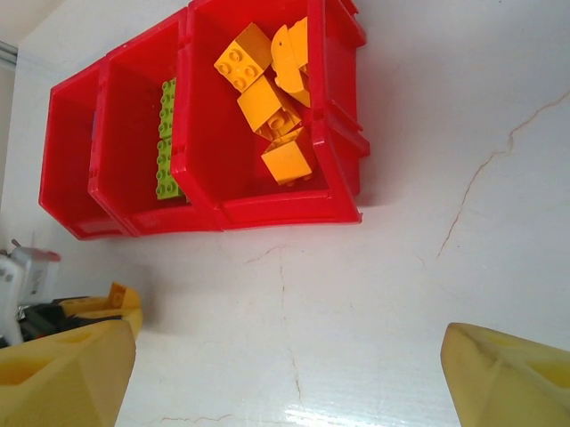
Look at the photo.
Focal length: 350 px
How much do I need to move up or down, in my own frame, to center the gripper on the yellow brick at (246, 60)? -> 57 mm up
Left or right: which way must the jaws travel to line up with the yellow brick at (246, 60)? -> Left
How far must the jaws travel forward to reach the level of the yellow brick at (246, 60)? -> 223 mm
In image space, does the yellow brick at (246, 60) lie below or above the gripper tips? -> Above
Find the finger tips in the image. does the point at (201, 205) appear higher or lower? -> Higher
